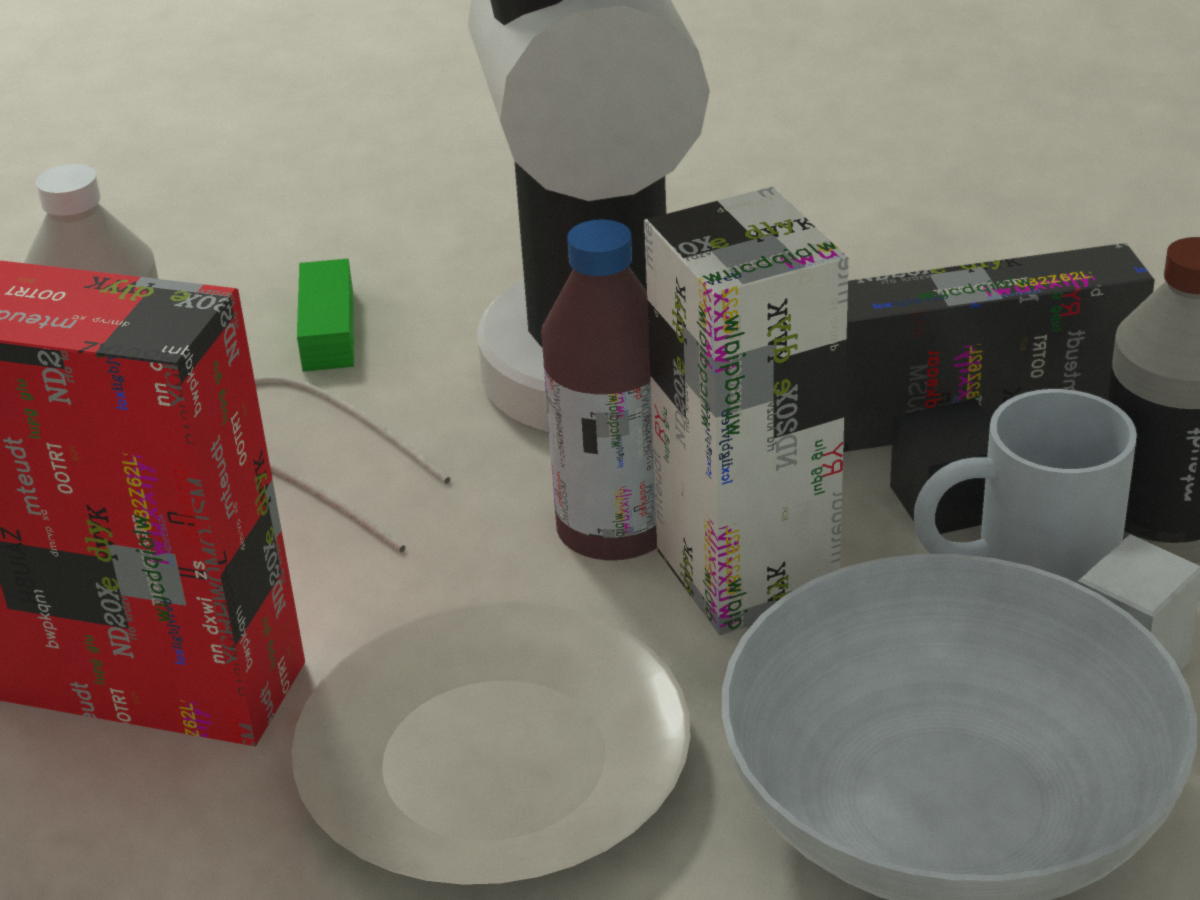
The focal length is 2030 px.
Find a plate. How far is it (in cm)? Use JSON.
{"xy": [491, 743], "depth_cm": 92.2}
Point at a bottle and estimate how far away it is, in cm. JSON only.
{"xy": [601, 399], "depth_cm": 97.1}
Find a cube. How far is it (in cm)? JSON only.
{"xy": [935, 449], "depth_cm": 101.6}
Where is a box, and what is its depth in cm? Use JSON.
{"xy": [984, 334], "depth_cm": 106.4}
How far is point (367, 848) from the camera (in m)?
0.855
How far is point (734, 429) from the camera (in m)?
0.911
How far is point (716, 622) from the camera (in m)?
0.978
